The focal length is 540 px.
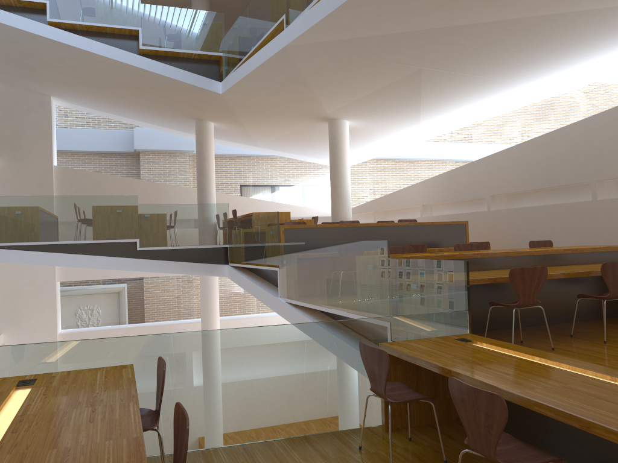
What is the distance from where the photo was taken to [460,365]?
301 centimetres

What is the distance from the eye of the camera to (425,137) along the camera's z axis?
1143 centimetres

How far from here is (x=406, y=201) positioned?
1199 cm

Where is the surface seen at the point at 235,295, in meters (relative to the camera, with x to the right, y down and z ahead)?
(-2.03, 1.75, 14.70)

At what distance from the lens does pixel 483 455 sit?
2302mm

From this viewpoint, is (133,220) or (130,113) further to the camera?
(130,113)

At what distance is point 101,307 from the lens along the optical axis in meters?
13.5

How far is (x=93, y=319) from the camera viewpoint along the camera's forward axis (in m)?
13.5

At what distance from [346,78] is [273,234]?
8.91ft

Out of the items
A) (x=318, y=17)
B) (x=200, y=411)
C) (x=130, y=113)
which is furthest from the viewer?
(x=130, y=113)

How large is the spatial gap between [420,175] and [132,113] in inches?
282

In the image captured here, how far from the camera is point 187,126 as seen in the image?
13.5m

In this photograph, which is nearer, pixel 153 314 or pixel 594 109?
pixel 594 109

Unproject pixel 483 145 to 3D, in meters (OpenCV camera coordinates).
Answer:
(3.14, -1.55, 9.64)

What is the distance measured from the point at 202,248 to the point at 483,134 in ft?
18.2

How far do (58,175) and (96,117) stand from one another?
5.85 feet

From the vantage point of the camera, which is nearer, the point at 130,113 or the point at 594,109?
the point at 594,109

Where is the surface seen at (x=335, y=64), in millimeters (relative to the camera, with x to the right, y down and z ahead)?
(385, -2400, 7671)

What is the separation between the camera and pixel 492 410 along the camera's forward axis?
2178mm

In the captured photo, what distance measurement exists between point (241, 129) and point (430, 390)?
1001 centimetres

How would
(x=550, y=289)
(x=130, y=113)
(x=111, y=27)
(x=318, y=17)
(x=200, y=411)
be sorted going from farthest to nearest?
(x=130, y=113)
(x=111, y=27)
(x=318, y=17)
(x=550, y=289)
(x=200, y=411)

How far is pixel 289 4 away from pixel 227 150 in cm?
801

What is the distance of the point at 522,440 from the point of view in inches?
136
